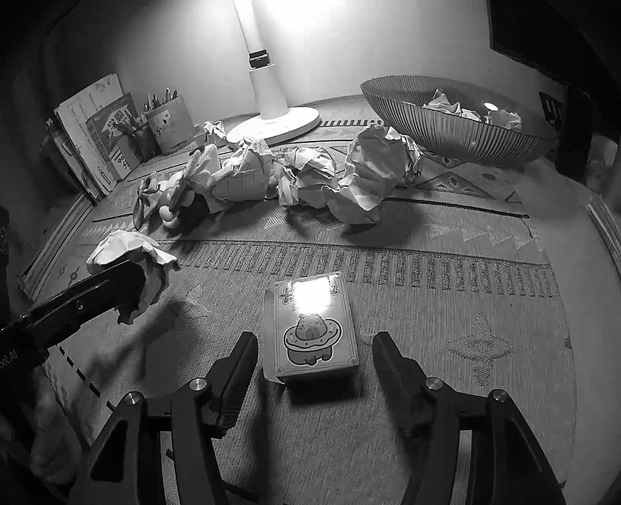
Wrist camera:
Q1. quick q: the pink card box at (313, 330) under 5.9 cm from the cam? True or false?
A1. false

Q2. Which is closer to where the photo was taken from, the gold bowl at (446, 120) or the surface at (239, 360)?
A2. surface at (239, 360)

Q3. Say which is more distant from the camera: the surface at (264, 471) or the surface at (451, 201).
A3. surface at (451, 201)

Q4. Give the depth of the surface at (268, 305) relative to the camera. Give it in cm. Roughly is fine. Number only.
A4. 13

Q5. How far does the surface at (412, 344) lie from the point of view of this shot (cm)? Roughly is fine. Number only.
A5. 12

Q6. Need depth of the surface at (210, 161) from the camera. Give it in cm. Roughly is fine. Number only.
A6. 19

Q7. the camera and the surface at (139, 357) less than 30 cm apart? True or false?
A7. true

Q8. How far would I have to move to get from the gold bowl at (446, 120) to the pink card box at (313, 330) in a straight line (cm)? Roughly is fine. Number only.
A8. 20

